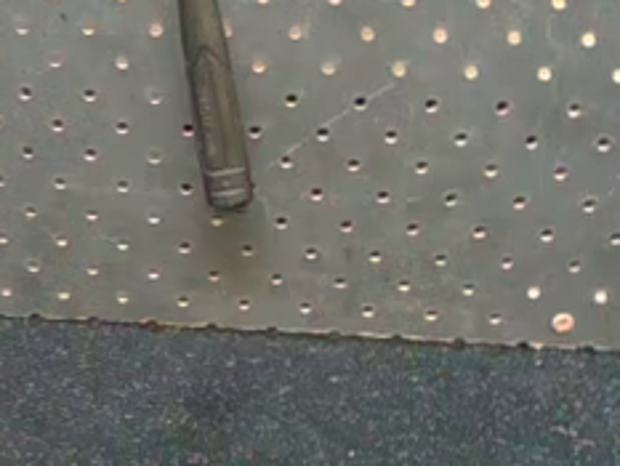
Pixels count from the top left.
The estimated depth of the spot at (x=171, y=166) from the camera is 34 centimeters.
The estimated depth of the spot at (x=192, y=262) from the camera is 36 centimeters.
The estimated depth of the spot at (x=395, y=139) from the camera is 34 centimeters.
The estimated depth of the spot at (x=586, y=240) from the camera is 37 centimeters.
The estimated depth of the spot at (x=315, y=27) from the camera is 32 centimeters.
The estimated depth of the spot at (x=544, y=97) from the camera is 34 centimeters.
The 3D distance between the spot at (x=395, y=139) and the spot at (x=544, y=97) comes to 5 centimeters.
